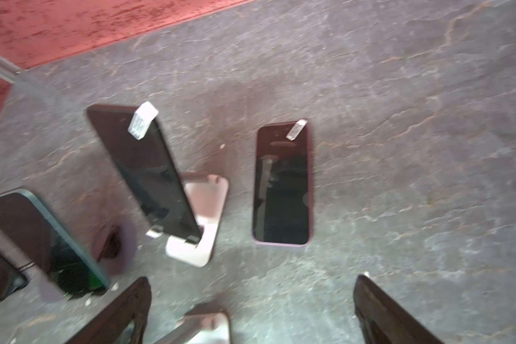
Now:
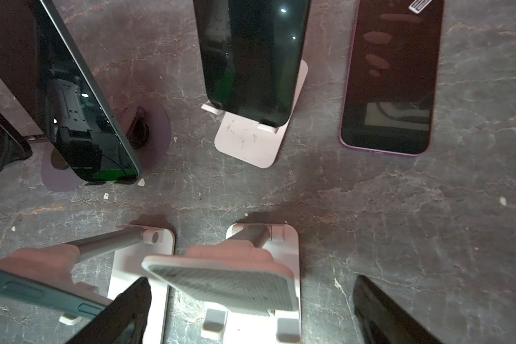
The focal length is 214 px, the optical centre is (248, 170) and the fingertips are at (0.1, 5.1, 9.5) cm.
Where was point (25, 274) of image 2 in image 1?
out of view
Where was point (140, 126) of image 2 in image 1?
[114, 239]
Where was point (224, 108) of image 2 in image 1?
[163, 231]
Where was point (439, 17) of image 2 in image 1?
[306, 141]
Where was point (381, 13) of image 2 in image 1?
[270, 141]
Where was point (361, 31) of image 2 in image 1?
[259, 155]
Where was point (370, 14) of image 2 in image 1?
[264, 142]
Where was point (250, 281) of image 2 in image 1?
out of view
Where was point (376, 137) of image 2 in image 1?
[276, 233]
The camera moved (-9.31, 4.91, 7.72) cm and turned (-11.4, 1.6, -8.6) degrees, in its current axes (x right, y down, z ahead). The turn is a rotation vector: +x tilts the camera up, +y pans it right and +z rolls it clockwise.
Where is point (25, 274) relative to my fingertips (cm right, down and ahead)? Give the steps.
Match in image 1: out of view, so can't triangulate
Estimated depth ≈ 10.8 cm
Right of the camera ≈ -11.3 cm
Down from the camera ≈ 5.0 cm
Offset = (right, down, depth) - fingertips = (-11.3, 5.0, 10.8) - (0.1, 5.1, 9.5) = (-11.4, -0.1, 1.3) cm
If I closed now, would that point be between the fingertips? no
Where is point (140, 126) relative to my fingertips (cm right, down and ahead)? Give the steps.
Match in image 1: (114, 239)
Lens distortion: small, but non-square pixels can throw off triangulation
Estimated depth ≈ 24.7 cm
Right of the camera ≈ -12.4 cm
Down from the camera ≈ -4.7 cm
Offset = (right, down, depth) - fingertips = (-12.4, -4.7, 24.7) - (0.1, 5.1, 9.5) = (-12.5, -9.8, 15.2) cm
If I closed now, would that point be between the fingertips? no
